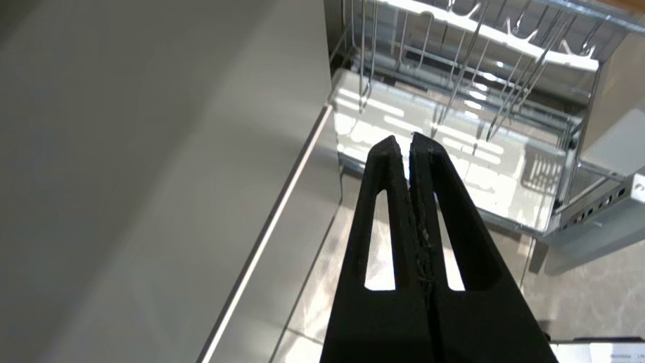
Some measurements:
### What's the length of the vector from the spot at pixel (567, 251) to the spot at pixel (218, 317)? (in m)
around 0.551 metres

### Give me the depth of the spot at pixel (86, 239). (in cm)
around 21.3 centimetres

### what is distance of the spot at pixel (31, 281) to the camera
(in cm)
around 19.1 centimetres

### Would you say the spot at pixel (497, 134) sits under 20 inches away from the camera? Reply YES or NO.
NO

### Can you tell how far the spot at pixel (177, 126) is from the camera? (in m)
around 0.248 metres

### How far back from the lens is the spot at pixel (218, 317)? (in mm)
around 437 millimetres

